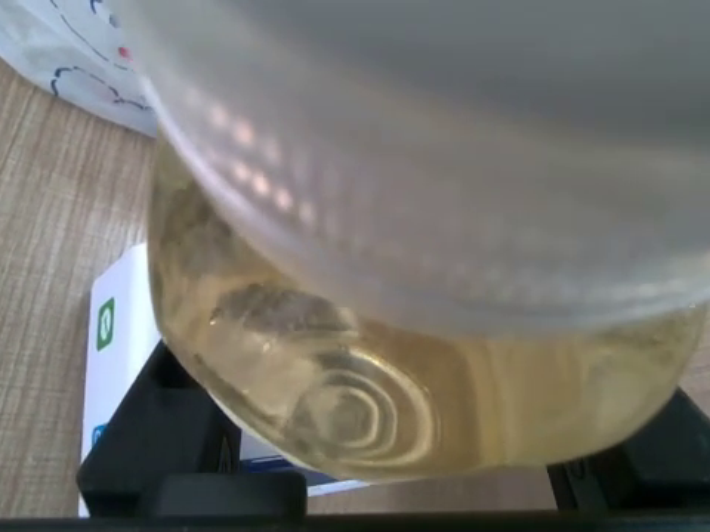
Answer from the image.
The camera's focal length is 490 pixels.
> What depth would a depth sensor at the camera report for the point at (37, 475) (cm)? Tell me briefly.
Estimated at 15 cm.
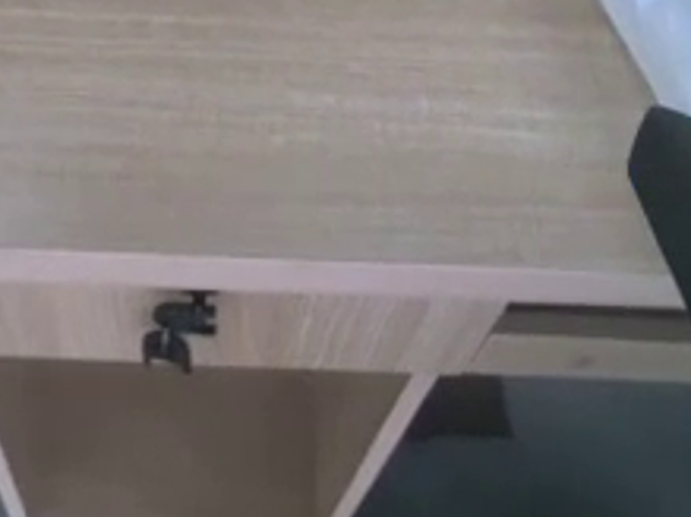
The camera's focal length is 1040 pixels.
> What depth would a depth sensor at the camera report for the point at (58, 193) (cm)? Tell me briefly.
Estimated at 41 cm.
